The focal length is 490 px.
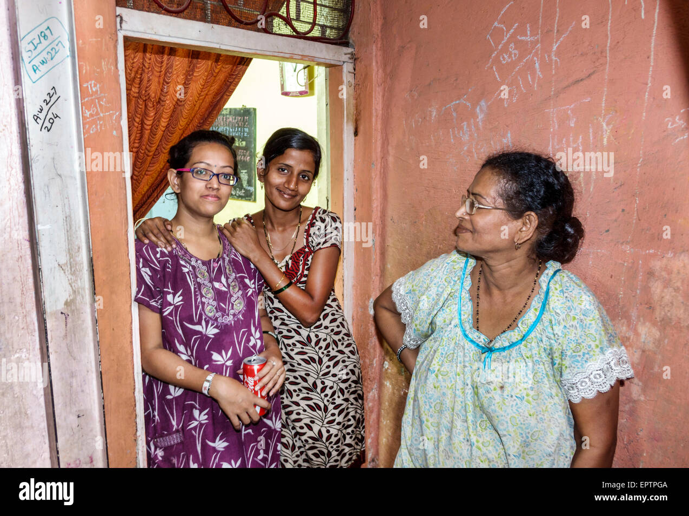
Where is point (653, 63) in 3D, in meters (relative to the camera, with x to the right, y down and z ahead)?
(1.03, -0.65, 1.64)

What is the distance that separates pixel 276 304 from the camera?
2.57 m

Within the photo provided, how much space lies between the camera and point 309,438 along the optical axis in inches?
97.9

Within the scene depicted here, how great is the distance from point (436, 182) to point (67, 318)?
6.03 feet

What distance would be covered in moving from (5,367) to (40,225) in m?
0.55

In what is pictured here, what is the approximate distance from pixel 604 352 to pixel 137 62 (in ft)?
8.59

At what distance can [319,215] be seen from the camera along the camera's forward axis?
2.71 metres

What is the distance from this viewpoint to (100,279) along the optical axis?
207 centimetres

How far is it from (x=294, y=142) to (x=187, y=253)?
87 cm

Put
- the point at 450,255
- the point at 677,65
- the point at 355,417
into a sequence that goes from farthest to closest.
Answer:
the point at 355,417
the point at 450,255
the point at 677,65

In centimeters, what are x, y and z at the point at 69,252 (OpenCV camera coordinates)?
(-110, -2, 197)

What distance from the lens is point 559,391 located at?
1.68 meters

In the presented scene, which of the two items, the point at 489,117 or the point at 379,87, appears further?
the point at 379,87

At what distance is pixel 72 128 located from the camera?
1.93 meters

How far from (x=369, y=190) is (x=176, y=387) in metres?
1.59

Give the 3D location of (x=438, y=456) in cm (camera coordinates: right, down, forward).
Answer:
(37, 78, 192)

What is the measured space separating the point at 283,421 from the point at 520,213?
159cm

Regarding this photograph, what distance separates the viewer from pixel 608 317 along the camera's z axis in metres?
1.76

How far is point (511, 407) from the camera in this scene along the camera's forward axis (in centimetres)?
172

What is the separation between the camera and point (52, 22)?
1837 millimetres

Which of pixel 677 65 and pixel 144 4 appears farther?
pixel 144 4

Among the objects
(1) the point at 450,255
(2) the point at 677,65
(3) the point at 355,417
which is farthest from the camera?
(3) the point at 355,417

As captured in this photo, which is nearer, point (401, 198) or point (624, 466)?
point (624, 466)
